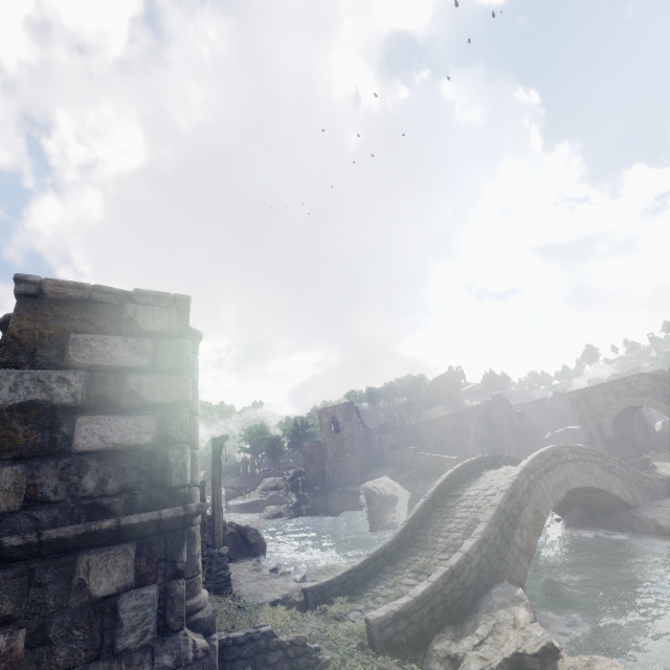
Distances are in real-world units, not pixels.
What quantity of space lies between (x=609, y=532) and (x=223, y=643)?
688 inches

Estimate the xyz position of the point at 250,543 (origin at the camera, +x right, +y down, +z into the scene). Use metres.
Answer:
(-4.62, 11.46, 18.38)

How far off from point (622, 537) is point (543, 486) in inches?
243

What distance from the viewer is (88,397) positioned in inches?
204

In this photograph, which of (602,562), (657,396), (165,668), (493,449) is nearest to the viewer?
(165,668)

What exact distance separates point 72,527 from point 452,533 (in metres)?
11.9

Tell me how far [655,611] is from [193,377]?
616 inches

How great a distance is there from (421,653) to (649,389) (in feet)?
77.8

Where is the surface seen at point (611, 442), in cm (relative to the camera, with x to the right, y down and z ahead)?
(1970, 763, 2383)

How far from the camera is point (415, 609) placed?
841 centimetres

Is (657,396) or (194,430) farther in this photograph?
(657,396)

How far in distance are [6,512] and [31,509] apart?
9.5 inches

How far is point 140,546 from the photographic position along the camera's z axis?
15.7 ft

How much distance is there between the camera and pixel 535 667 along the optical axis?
622 centimetres

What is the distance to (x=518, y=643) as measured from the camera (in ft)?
22.2

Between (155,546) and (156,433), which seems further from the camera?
(156,433)

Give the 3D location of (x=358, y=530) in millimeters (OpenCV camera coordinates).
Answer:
(2049, 16984, 29141)

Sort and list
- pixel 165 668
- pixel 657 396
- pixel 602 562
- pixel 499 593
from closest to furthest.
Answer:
pixel 165 668, pixel 499 593, pixel 602 562, pixel 657 396

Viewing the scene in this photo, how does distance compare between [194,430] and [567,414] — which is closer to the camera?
[194,430]

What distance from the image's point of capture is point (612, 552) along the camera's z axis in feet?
46.5

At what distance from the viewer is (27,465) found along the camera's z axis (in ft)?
14.9

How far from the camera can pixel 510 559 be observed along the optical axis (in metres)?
10.4

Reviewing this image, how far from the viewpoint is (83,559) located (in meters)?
4.38
